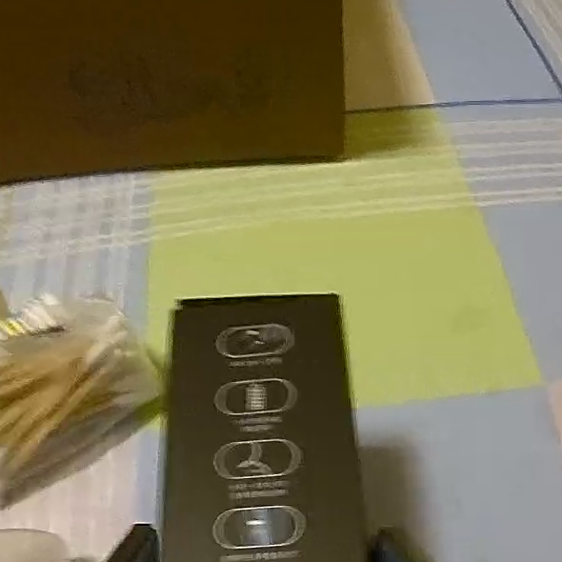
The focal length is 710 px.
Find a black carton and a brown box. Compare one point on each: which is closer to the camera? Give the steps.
Black carton: pixel (264, 531), depth ≈ 14.1 cm
Brown box: pixel (100, 2), depth ≈ 25.3 cm
Comparison: 14.1 < 25.3
Answer: black carton
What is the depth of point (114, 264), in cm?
30.2
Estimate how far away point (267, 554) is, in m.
0.139
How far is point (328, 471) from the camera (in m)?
0.147
